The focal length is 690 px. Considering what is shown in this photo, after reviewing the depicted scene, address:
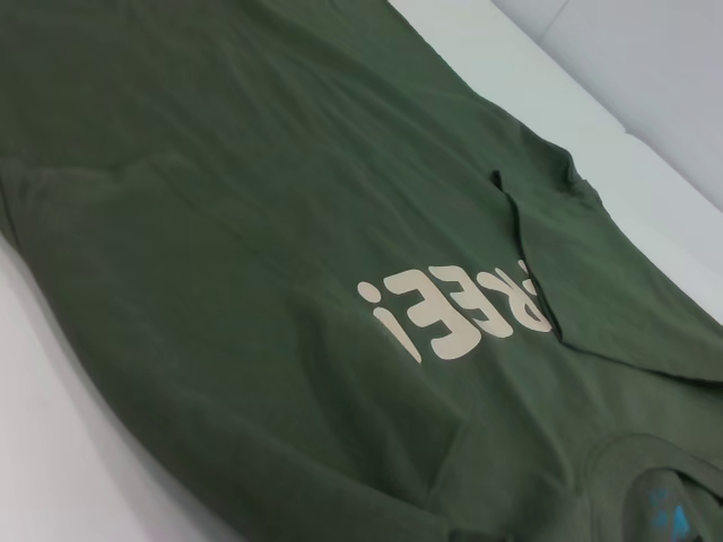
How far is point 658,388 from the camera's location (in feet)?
1.36

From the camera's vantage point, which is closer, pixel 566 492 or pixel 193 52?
pixel 566 492

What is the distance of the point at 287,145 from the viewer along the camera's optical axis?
15.70 inches

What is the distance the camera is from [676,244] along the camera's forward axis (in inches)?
25.61

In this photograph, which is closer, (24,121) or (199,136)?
(24,121)

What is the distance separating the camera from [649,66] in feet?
2.89

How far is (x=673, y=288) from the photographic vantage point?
1.673 ft

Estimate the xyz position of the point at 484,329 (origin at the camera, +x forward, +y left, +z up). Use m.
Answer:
(0.367, -0.069, -0.029)

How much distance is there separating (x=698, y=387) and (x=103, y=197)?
37.2cm

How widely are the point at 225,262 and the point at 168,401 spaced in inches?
3.24

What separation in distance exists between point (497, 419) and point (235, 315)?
13.1 cm

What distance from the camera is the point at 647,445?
362mm

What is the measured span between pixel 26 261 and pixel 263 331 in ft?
0.29

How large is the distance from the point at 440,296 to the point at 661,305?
8.06 inches

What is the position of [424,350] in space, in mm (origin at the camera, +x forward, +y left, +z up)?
(327, -33, -36)

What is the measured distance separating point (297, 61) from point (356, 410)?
1.012 feet

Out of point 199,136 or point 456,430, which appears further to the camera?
point 199,136

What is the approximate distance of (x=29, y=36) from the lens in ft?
1.13

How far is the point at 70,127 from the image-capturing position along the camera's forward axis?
30.8 centimetres

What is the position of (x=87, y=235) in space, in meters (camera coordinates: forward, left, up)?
(0.264, 0.101, 0.015)

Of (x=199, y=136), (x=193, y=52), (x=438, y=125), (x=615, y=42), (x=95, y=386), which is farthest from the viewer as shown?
(x=615, y=42)

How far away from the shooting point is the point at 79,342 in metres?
0.23

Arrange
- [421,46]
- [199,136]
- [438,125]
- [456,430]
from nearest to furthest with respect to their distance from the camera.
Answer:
[456,430], [199,136], [438,125], [421,46]
